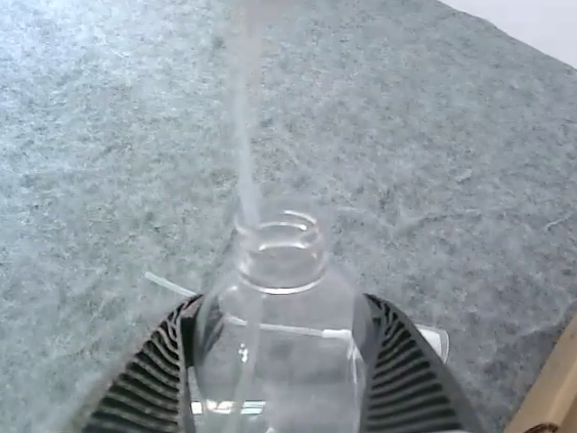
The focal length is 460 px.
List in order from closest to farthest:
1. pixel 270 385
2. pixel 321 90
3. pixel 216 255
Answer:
1. pixel 270 385
2. pixel 216 255
3. pixel 321 90

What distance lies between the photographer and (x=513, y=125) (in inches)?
13.48

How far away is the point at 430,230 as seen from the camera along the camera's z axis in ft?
0.911

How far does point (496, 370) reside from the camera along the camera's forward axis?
225mm

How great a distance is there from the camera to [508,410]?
0.698 feet

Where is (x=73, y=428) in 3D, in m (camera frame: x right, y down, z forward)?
(-0.035, 0.034, 0.076)

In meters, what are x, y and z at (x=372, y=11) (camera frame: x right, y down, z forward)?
(0.080, -0.195, 0.439)

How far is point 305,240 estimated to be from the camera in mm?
267

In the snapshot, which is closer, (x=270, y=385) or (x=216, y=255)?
(x=270, y=385)

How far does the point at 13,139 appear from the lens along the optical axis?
317 mm

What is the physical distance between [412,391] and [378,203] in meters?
0.208

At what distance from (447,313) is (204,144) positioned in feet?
0.622

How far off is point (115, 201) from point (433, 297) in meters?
0.195

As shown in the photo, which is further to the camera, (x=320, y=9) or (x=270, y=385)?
(x=320, y=9)

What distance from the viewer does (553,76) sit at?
15.11 inches

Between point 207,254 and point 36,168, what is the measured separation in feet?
0.431

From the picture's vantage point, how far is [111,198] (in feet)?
0.939

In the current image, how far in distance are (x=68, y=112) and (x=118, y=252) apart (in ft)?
0.443

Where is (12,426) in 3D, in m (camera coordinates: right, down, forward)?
(-0.120, 0.092, 0.204)

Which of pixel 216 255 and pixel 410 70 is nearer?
pixel 216 255

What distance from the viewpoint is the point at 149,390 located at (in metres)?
0.089

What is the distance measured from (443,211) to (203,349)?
0.214 meters

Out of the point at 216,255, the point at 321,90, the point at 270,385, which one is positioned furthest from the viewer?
the point at 321,90
